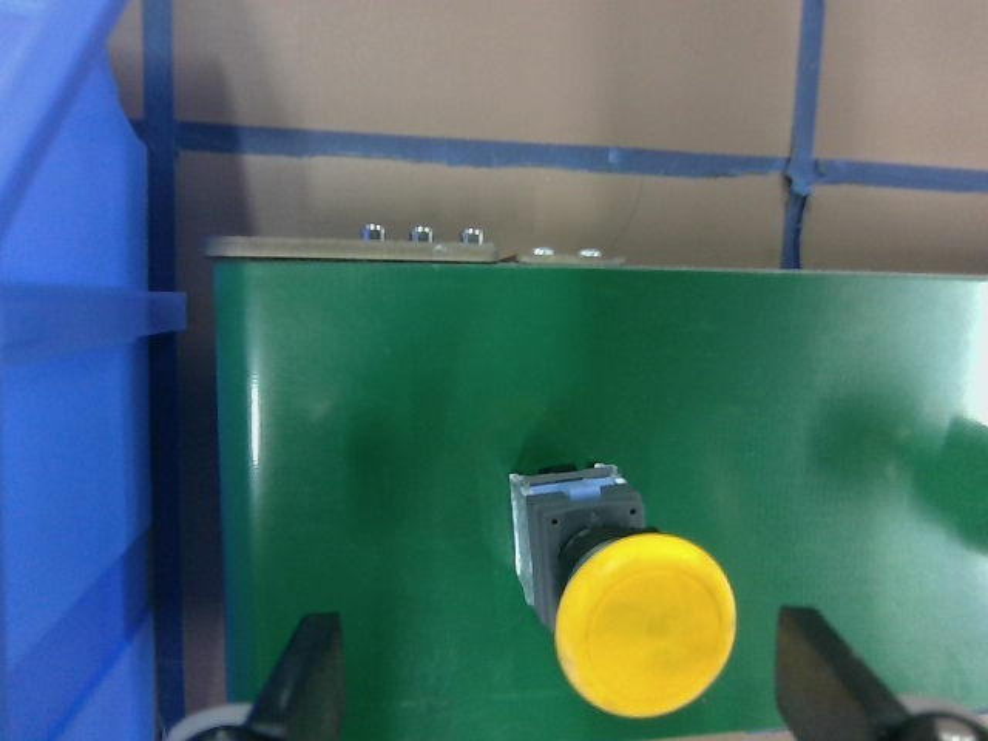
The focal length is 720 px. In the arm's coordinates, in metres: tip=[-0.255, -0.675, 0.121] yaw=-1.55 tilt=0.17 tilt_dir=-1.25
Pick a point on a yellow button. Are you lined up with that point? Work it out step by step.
Yellow button: at (644, 622)
Going straight down, the gripper lands at: (553, 630)
Offset right in the picture ≈ 0.018 m
Offset up in the picture ≈ 0.004 m
Picture right, in the arm's axes = (cos(yaw), sin(yaw)) = (cos(-1.55), sin(-1.55)) = (0.021, -1.000)
Picture up, in the arm's axes = (-sin(yaw), cos(yaw)) = (1.000, 0.021)
Move = offset right · picture right + offset up · picture up = 0.018 · (0.021, -1.000) + 0.004 · (1.000, 0.021) = (0.004, -0.018) m
Goal = tip + move = (-0.255, -0.675) + (0.004, -0.018) = (-0.251, -0.693) m
Length of the move = √(0.004² + (-0.018)²) = 0.018 m
Lined up (within 0.02 m)? 0.018 < 0.02, so yes
